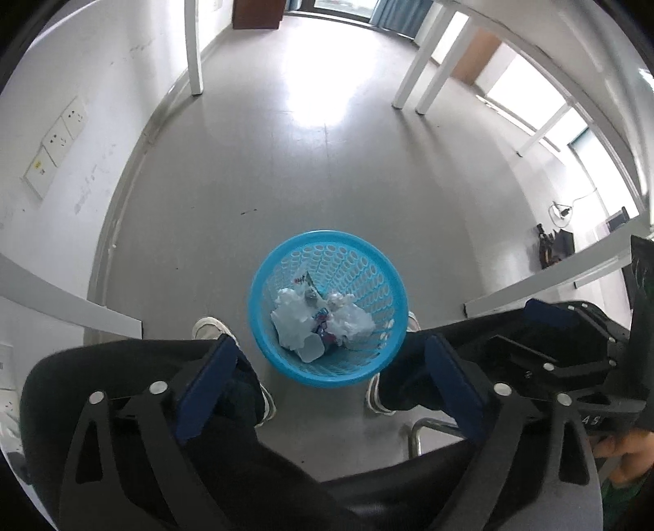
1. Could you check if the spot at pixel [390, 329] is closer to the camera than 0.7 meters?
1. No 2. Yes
2
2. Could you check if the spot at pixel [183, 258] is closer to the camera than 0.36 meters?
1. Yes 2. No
2
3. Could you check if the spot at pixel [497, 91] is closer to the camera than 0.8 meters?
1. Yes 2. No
2
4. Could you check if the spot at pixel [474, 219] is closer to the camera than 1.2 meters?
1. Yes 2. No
1
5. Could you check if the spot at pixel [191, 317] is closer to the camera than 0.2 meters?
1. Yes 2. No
2
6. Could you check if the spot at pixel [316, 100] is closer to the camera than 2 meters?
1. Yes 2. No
1
